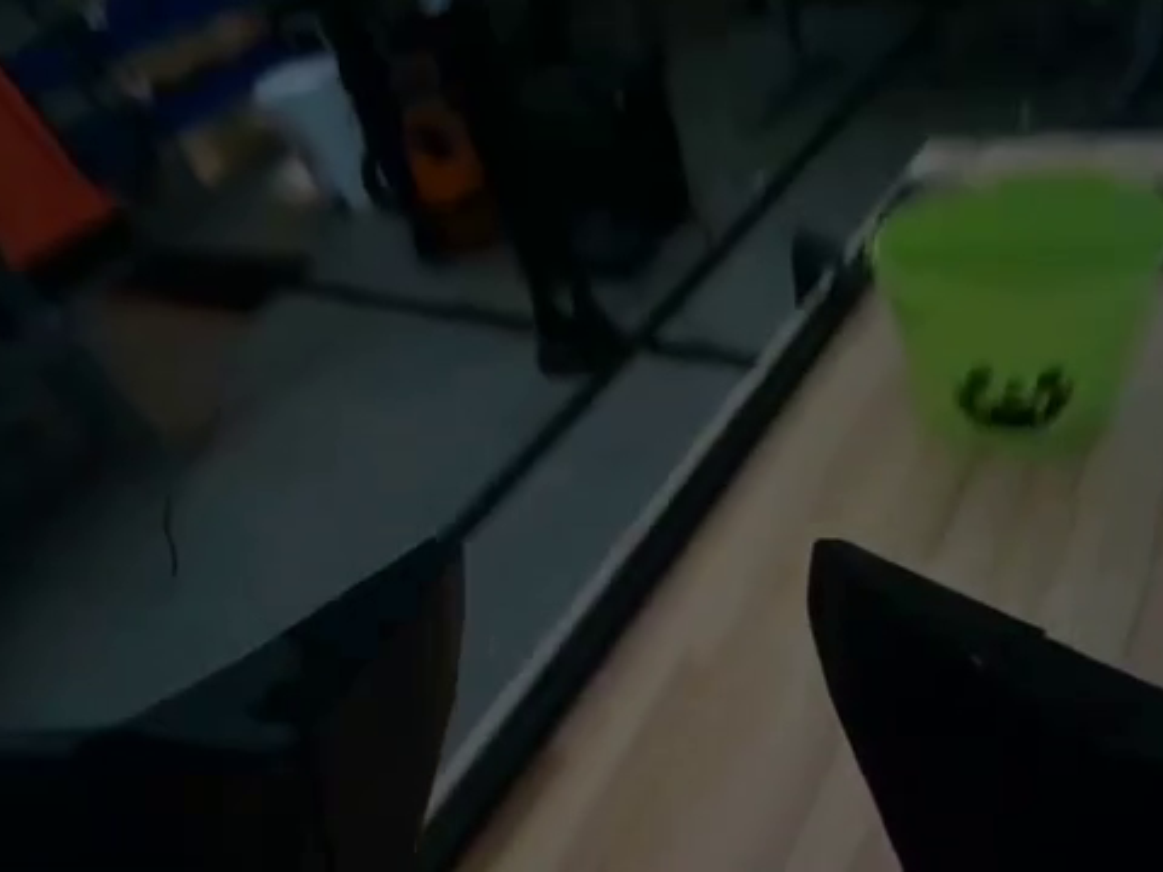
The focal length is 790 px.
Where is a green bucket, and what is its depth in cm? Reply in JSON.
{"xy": [1021, 257], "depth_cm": 47.6}
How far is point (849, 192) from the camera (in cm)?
249.4
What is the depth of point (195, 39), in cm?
442.2
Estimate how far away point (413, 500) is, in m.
1.99
